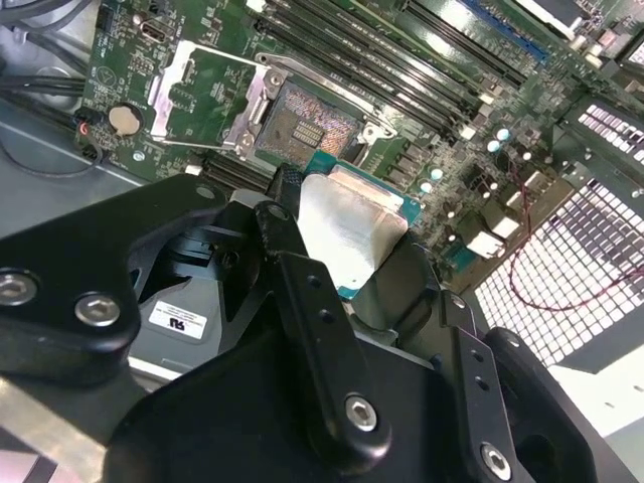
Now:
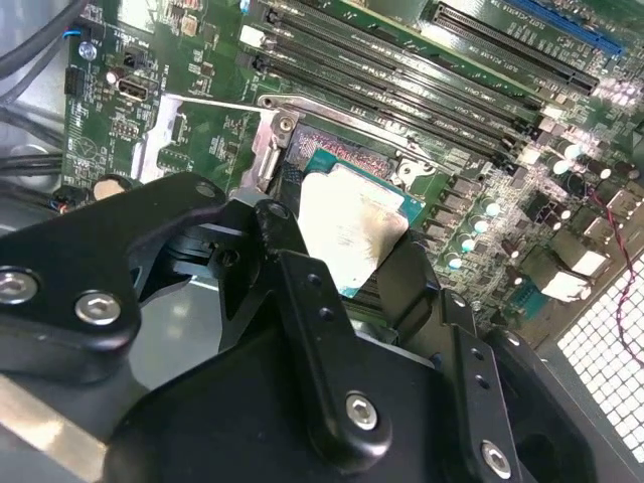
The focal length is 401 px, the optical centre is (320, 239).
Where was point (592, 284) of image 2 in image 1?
[506, 245]
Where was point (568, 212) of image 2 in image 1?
[495, 185]
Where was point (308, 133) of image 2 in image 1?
[293, 89]
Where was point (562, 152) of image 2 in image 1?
[496, 134]
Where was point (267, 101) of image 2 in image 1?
[262, 58]
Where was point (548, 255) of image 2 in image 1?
[478, 219]
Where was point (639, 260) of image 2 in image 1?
[541, 227]
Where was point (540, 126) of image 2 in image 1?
[480, 109]
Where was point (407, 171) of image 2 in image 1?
[370, 132]
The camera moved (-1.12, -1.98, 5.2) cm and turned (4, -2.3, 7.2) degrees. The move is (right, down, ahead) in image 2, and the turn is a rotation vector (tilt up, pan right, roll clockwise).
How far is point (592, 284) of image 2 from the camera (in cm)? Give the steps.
Match in image 1: (506, 245)
Lens distortion: small
With the camera's turn undone = (506, 245) rotated by (-4, 2.3, -7.2) degrees = (527, 248)
Parallax in x = 527 - 592 = -65 px
Pixels from centre = 527 - 320 = 207 px
Depth = (focal length * move right - pixels from centre * move ahead) / parallax = (401 * (-1.12) - 207 * 5.2) / (-65) = (-449.12 - 1076.4) / (-65) = -1525.52 / (-65) = 23.5 cm
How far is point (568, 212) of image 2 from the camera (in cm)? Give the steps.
Match in image 1: (495, 185)
Lens distortion: small
With the camera's turn undone = (495, 185) rotated by (-4, 2.3, -7.2) degrees = (506, 190)
Parallax in x = 506 - 568 = -62 px
Pixels from centre = 506 - 320 = 186 px
Depth = (focal length * move right - pixels from centre * move ahead) / parallax = (401 * (-1.12) - 186 * 5.2) / (-62) = (-449.12 - 967.2) / (-62) = -1416.32 / (-62) = 22.8 cm
